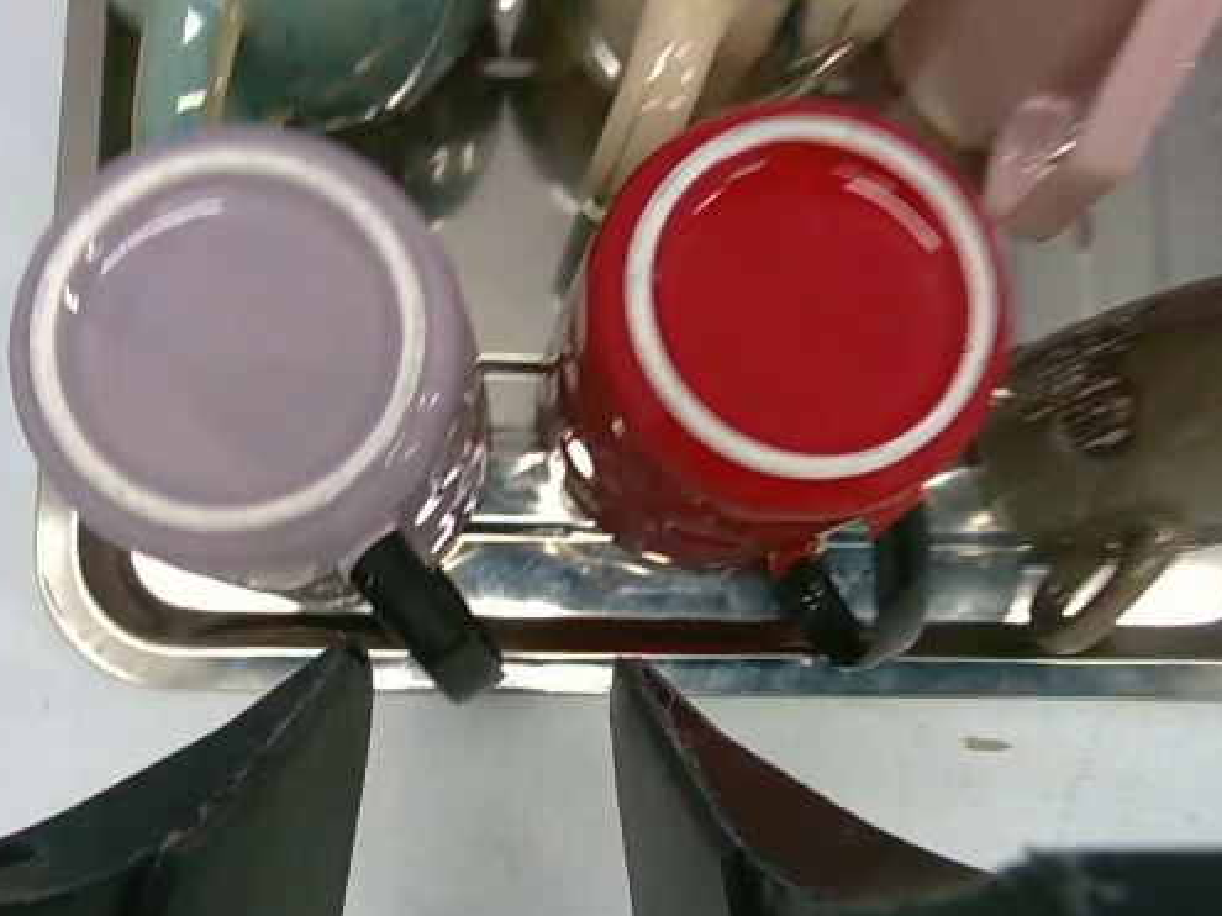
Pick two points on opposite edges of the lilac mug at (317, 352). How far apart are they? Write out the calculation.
True size ≈ 7.4 cm
Opposite edges: (216, 576), (393, 187)
Size in pixels = sqrt((393 - 216)^2 + (576 - 187)^2) = 427 px
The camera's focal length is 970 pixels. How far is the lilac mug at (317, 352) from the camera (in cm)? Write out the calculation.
Depth = focal length * true size / size in pixels = 970 * 7.4 / 427 = 16.8 cm
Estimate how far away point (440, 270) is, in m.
0.167
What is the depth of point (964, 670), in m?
0.257
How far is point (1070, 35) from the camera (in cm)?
21.9
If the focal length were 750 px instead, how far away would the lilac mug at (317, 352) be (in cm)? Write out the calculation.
Depth = focal length * true size / size in pixels = 750 * 7.4 / 427 = 13.0 cm
